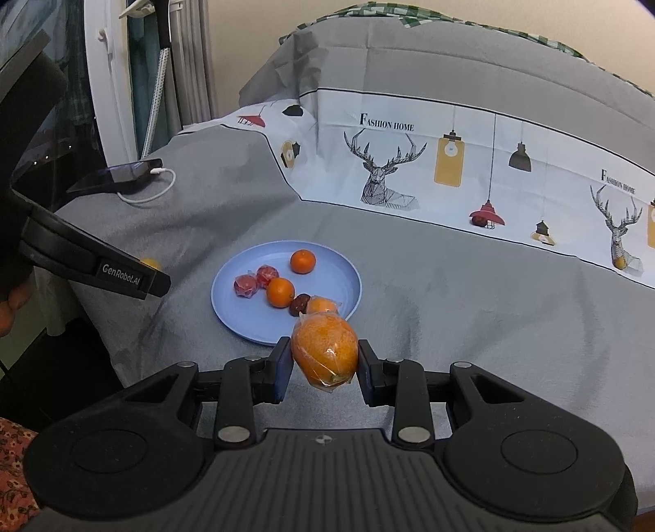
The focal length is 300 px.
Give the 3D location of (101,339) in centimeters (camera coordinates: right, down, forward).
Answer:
(-25.2, 7.4, 27.0)

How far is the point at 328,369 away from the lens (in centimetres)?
12.1

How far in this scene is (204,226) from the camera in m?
0.42

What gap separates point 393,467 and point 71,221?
0.41 metres

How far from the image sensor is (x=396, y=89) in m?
0.61

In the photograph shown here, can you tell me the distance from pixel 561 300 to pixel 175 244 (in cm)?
59.8

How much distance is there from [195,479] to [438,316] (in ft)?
1.28

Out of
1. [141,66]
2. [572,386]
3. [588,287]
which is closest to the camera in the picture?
[572,386]

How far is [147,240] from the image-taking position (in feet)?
1.09

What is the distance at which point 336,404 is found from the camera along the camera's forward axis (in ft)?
0.97

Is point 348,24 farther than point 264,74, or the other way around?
point 264,74

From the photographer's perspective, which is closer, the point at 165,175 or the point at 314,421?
the point at 314,421

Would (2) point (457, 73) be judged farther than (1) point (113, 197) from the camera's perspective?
Yes

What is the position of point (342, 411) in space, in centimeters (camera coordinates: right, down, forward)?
(1.7, 14.1, 28.9)

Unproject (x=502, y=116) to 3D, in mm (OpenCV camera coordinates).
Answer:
(404, -360, 548)

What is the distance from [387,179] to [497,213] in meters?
0.26

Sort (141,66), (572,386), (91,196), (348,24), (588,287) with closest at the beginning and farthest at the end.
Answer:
(572,386) → (91,196) → (588,287) → (348,24) → (141,66)

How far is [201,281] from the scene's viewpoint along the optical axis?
16.69 inches

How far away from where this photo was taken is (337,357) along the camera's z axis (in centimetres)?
12.2

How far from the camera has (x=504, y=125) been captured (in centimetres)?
55.3

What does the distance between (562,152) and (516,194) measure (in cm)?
17.8

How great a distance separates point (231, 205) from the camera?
456mm

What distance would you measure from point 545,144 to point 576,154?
9.1 centimetres
